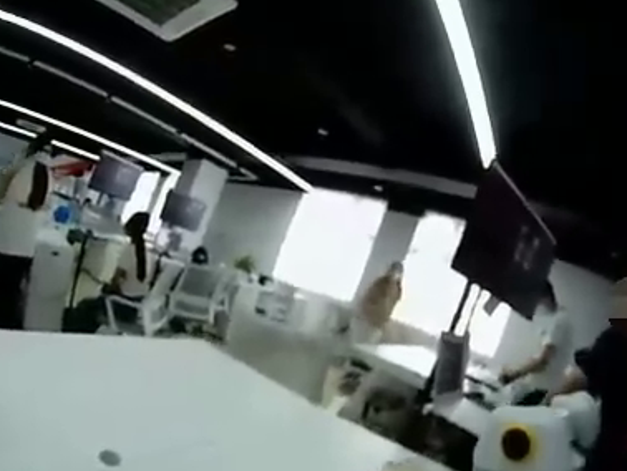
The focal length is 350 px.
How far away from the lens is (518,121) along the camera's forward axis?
2.561 m

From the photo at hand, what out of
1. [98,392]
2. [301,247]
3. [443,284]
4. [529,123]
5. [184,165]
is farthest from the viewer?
[184,165]

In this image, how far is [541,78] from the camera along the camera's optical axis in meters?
1.979

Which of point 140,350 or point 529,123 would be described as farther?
point 529,123

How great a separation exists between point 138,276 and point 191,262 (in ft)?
2.197

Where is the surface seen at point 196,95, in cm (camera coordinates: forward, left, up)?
(411.2, 155.2, 184.8)

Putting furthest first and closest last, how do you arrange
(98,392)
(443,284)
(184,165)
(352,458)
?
(184,165), (443,284), (352,458), (98,392)

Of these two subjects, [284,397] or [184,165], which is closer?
[284,397]

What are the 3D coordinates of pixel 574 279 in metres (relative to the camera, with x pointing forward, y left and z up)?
(3.608, -3.325, -0.403)

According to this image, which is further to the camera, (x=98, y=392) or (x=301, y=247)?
(x=301, y=247)

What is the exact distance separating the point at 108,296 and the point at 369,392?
2073 millimetres

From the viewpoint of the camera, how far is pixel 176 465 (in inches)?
18.74

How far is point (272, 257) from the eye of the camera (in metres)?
6.074

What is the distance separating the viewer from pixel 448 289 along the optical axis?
15.125 feet

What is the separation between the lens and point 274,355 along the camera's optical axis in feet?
4.112

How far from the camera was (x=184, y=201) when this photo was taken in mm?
3631

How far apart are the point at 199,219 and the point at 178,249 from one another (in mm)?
417

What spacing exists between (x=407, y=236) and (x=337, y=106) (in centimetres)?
238.1

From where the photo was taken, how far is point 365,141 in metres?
4.222

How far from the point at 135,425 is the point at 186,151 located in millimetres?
6723

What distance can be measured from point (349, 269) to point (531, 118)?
3.581m

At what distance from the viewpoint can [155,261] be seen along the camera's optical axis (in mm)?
2879

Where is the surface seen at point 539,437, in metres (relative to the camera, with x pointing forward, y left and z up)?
(0.156, -0.137, -0.120)
